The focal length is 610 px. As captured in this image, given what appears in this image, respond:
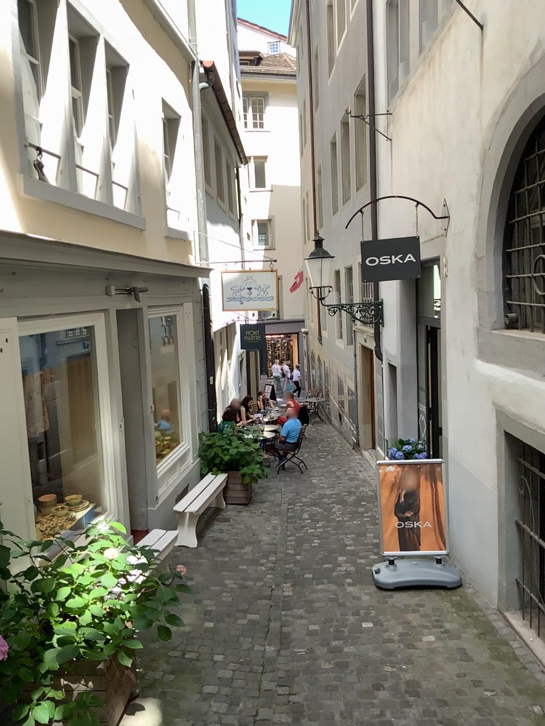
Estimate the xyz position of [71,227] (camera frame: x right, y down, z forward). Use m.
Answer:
(-1.58, -1.05, 4.72)

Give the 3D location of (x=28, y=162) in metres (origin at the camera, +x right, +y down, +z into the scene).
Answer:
(-1.70, -1.39, 4.21)

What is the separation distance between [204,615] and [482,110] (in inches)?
175

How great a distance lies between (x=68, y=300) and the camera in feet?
15.5

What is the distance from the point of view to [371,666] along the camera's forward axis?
417cm

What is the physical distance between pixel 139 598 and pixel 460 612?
265 cm

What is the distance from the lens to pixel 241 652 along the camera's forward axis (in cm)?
441

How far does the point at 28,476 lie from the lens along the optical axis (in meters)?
4.08

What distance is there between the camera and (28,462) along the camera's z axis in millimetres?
4129

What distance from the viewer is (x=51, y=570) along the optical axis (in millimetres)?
3424

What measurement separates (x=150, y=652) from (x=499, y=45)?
4.84 metres

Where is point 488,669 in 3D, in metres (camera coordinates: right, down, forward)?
(1.44, 2.07, 4.05)

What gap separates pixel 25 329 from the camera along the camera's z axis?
422 centimetres

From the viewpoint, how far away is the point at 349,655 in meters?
4.33

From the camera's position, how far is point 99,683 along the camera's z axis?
3.45 m
